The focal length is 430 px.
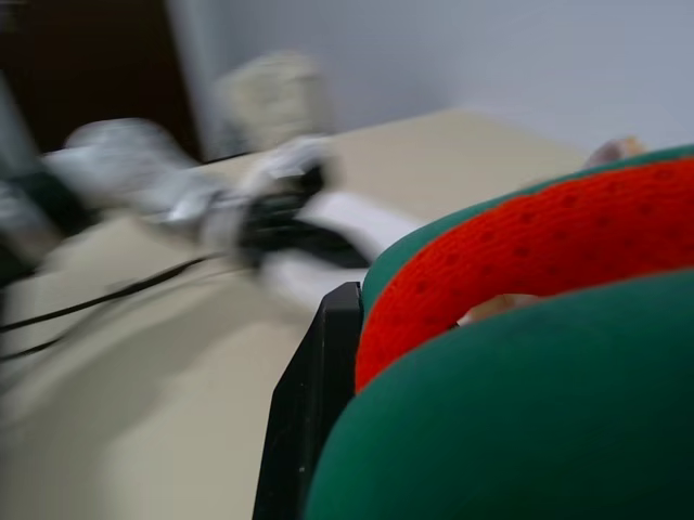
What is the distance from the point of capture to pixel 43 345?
365mm

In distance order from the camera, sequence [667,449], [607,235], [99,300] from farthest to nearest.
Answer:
[99,300], [607,235], [667,449]

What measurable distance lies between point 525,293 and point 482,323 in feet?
0.044

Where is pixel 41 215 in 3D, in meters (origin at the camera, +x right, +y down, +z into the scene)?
(-0.211, -0.031, 0.298)

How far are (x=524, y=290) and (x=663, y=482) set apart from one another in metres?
0.034

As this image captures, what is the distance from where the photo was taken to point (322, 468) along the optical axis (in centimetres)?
6.9

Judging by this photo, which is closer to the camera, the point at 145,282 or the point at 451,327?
the point at 451,327

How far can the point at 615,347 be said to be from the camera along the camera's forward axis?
0.199 ft

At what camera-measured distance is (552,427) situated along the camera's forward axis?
6.2cm

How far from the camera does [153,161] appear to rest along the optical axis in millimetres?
327

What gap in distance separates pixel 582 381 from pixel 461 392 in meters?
0.017

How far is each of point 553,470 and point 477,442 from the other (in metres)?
0.011

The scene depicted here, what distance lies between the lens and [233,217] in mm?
318

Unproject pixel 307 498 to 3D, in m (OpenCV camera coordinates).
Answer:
(-0.006, 0.041, 0.072)

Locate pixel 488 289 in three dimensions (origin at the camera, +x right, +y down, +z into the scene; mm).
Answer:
(27, 6, 79)

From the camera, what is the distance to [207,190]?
0.330 m

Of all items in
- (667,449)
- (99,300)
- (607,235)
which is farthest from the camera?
(99,300)

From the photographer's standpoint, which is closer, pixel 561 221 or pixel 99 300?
pixel 561 221

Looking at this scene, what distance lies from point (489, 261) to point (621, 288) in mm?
21

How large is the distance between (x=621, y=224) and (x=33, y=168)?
0.360 metres

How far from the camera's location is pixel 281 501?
74 millimetres

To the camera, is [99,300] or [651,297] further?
[99,300]

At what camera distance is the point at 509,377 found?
0.065 meters
